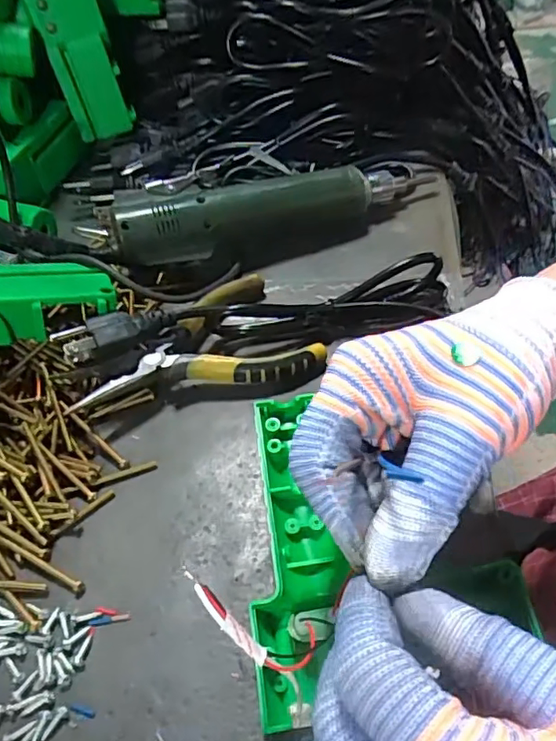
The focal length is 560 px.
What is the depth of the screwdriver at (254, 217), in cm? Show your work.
Edge pixels: (72, 231), (433, 181)
Real size across the view ~ 26.1 cm
Apparent size = sqrt((433 - 72)**2 + (231 - 181)**2) = 364 px
Depth = focal length * real size / apparent size = 560 * 26.1 / 364 = 40.2 cm
